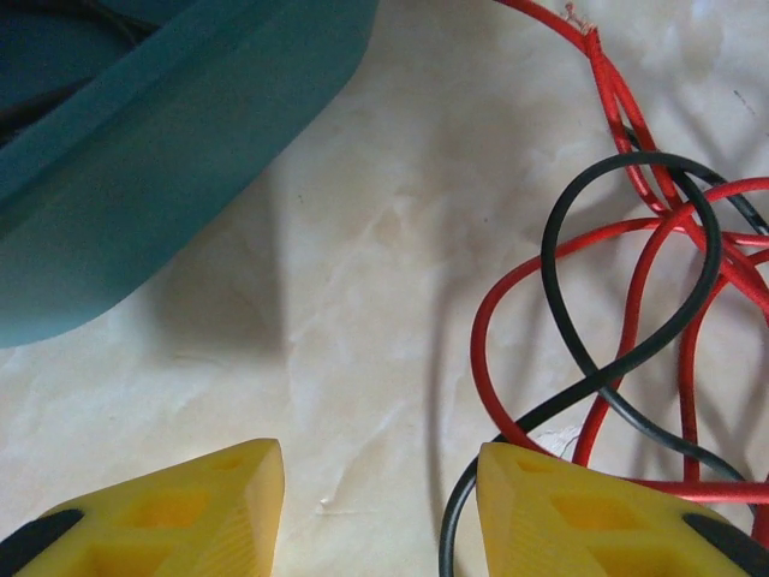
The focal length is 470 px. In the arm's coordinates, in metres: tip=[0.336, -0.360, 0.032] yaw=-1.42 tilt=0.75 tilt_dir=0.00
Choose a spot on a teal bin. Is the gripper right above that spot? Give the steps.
Teal bin: at (115, 179)
Spot straight below the gripper: (371, 460)
Gap right in the image: about -0.040 m
Gap up in the image: about 0.037 m
Image right, in the arm's axes = (cos(yaw), sin(yaw)) = (cos(-1.42), sin(-1.42)) = (0.150, -0.989)
Image up, in the arm's axes = (-sin(yaw), cos(yaw)) = (0.989, 0.150)
Move = gap right * image right + gap up * image up = -0.040 * (0.150, -0.989) + 0.037 * (0.989, 0.150) = (0.031, 0.045) m
New position = tip + move = (0.336, -0.360) + (0.031, 0.045) = (0.367, -0.315) m
Length of the move = sqrt(0.031^2 + 0.045^2) = 0.055 m
Lined up (within 0.02 m)? 0.055 >= 0.02, so no
